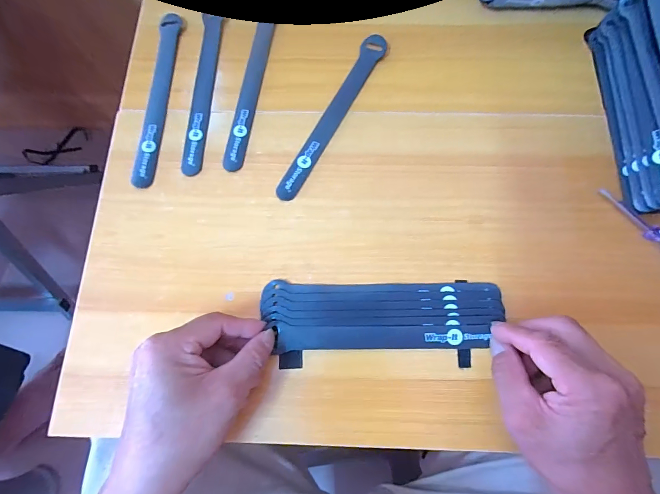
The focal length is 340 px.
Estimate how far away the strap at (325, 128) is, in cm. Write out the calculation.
Endpoints: (381, 35), (279, 199)
Actual size ≈ 19.1 cm
Size in the image = √((381 - 279)² + (199 - 35)²) = 193 px
Depth = focal length · actual size / size in the image = 340 · 19.1 / 193 = 33.6 cm
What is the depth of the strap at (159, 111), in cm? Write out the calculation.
Endpoints: (174, 13), (141, 188)
Actual size ≈ 18.1 cm
Size in the image = √((174 - 141)² + (188 - 13)²) = 178 px
Depth = focal length · actual size / size in the image = 340 · 18.1 / 178 = 34.6 cm
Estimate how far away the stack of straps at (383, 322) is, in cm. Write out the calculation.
Endpoints: (260, 316), (505, 316)
Actual size ≈ 20.6 cm
Size in the image = 505 - 260 = 245 px
Depth = focal length · actual size / size in the image = 340 · 20.6 / 245 = 28.6 cm
